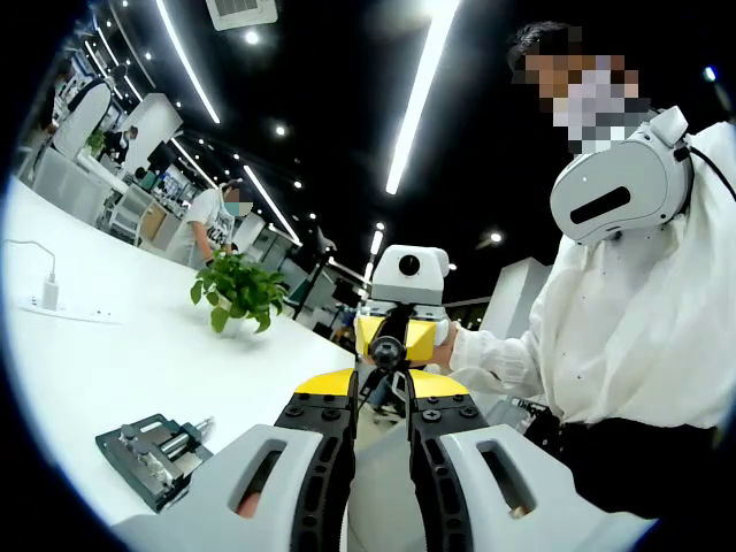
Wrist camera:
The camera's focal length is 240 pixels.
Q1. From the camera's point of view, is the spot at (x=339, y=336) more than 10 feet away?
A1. yes

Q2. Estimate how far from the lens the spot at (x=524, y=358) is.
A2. Roughly 1.1 feet.

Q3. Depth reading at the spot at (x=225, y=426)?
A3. Depth: 1.0 feet.

